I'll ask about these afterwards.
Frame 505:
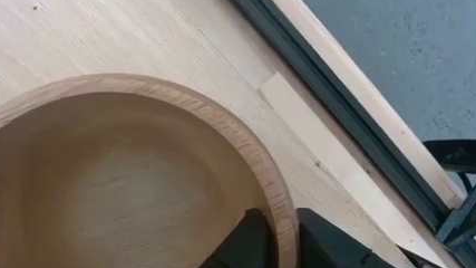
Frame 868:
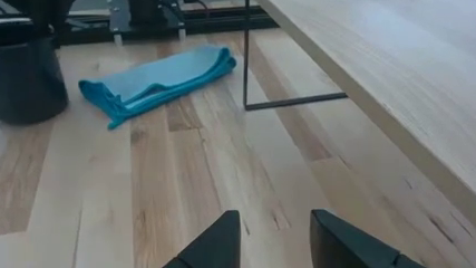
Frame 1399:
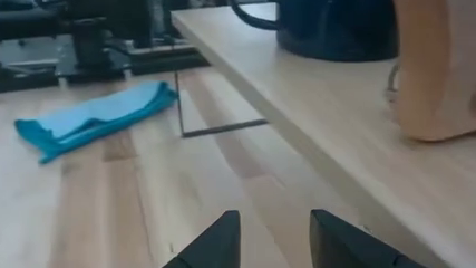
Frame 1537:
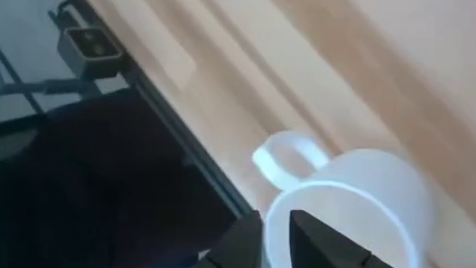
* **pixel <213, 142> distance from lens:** 34.1 centimeters
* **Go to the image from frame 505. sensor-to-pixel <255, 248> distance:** 7.8 centimeters
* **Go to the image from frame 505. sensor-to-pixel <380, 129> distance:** 27.1 centimeters
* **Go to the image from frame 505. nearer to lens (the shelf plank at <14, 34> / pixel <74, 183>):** pixel <74, 183>
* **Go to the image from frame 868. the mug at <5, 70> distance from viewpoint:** 38.5 centimeters
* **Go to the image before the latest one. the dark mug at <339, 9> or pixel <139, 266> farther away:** pixel <139, 266>
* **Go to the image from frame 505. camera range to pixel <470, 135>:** 111.2 centimeters
